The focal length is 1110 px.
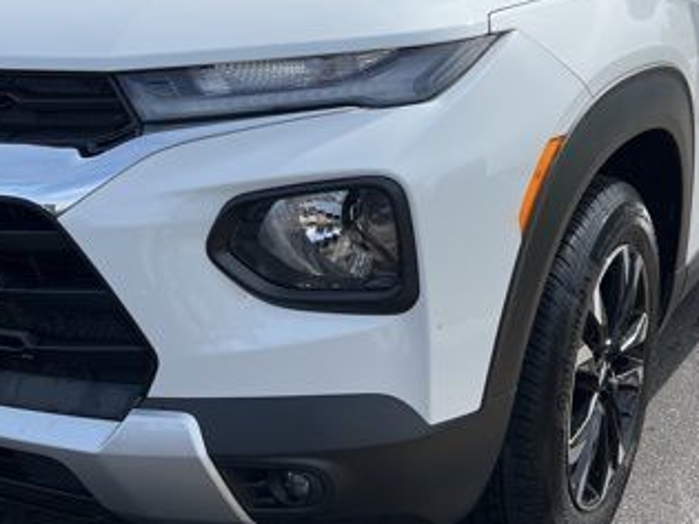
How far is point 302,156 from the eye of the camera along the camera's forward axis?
5.50ft

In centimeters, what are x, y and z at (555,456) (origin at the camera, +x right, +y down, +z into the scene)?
(40, 38, 220)

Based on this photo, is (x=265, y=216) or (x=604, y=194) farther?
(x=604, y=194)

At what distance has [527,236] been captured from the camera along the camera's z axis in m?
1.92

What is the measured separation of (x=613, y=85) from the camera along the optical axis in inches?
85.7

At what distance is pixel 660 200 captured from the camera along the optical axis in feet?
8.95

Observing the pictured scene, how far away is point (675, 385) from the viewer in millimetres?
3448

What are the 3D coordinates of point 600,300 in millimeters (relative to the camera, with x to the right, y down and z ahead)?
(529, 81, 2376)

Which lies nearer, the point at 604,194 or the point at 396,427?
the point at 396,427

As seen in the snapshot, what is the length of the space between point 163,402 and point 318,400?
25 centimetres

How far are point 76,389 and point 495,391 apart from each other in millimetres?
707

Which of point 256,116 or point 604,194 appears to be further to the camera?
point 604,194

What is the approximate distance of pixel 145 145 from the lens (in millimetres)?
1704

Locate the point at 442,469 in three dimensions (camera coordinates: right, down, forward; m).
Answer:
(0.15, 0.34, 1.87)

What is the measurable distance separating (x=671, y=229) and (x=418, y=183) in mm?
1260

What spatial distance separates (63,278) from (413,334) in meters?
0.57

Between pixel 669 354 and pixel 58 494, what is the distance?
7.77 feet

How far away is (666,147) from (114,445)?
1488 mm

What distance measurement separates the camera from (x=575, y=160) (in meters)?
2.03

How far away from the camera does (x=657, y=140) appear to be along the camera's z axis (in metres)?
2.55

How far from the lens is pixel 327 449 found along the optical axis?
69.2 inches
